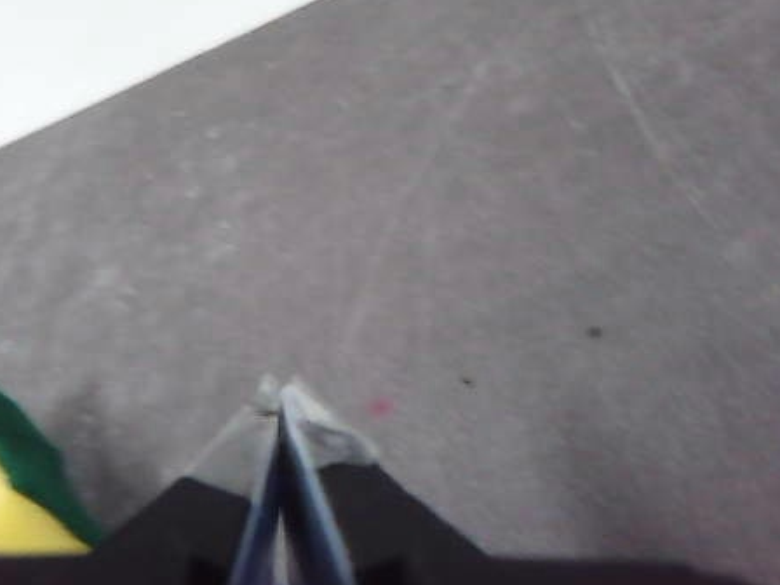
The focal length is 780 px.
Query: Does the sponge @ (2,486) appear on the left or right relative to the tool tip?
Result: left
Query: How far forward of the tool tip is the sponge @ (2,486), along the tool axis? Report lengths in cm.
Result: 11.3 centimeters
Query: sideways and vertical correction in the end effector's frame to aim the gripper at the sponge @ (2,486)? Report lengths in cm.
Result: left by 9.8 centimeters, down by 10.4 centimeters
